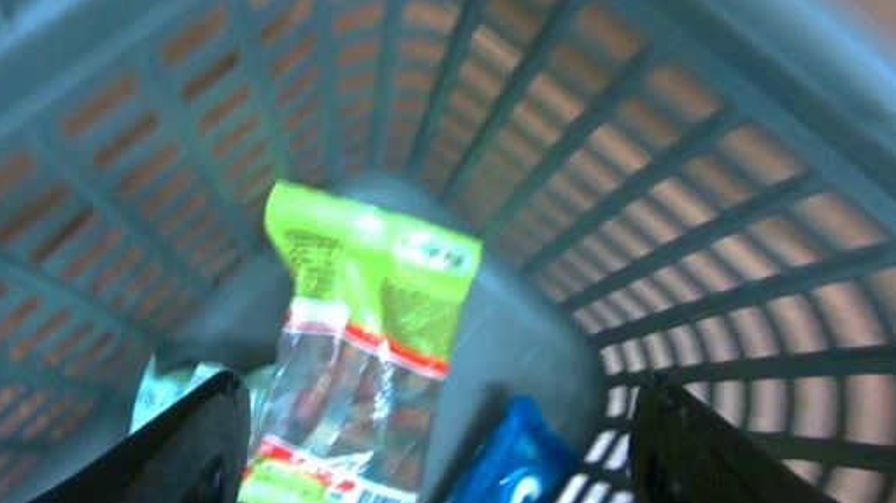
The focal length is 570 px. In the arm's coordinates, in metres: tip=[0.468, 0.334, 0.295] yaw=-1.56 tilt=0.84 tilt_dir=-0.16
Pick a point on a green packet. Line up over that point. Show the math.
Green packet: pixel (381, 267)
Spot straight below the gripper: (349, 413)
Gap right in the picture ≈ 0.013 m
Gap up in the picture ≈ 0.080 m
Picture right, in the arm's axes = (cos(yaw), sin(yaw)) = (cos(-1.56), sin(-1.56)) = (0.011, -1.000)
Picture up, in the arm's axes = (-sin(yaw), cos(yaw)) = (1.000, 0.011)
Move = gap right × picture right + gap up × picture up = 0.013 × (0.011, -1.000) + 0.080 × (1.000, 0.011) = (0.080, -0.012) m
Goal = tip + move = (0.468, 0.334) + (0.080, -0.012) = (0.548, 0.322) m
Length of the move = √(0.080² + (-0.012)²) = 0.081 m
Already lined up (within 0.02 m)? 0.081 ≥ 0.02, so no
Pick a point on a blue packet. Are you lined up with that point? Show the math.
Blue packet: pixel (525, 461)
Spot straight below the gripper: (349, 413)
Gap right in the picture ≈ 0.098 m
Gap up in the picture ≈ -0.024 m
Picture right, in the arm's axes = (cos(yaw), sin(yaw)) = (cos(-1.56), sin(-1.56)) = (0.011, -1.000)
Picture up, in the arm's axes = (-sin(yaw), cos(yaw)) = (1.000, 0.011)
Move = gap right × picture right + gap up × picture up = 0.098 × (0.011, -1.000) + (-0.024) × (1.000, 0.011) = (-0.023, -0.098) m
Goal = tip + move = (0.468, 0.334) + (-0.023, -0.098) = (0.445, 0.236) m
Length of the move = √((-0.023)² + (-0.098)²) = 0.101 m
Lined up (within 0.02 m)? 0.101 ≥ 0.02, so no
